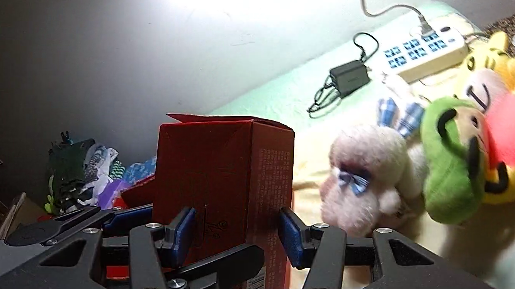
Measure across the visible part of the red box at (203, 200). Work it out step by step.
True size ≈ 7.5 cm
Edge pixels: (153, 199), (291, 204)
Apparent size = √((291 - 153)² + (204 - 199)²) = 138 px
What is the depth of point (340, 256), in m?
0.07
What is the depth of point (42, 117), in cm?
105.9
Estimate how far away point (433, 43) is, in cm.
39.1
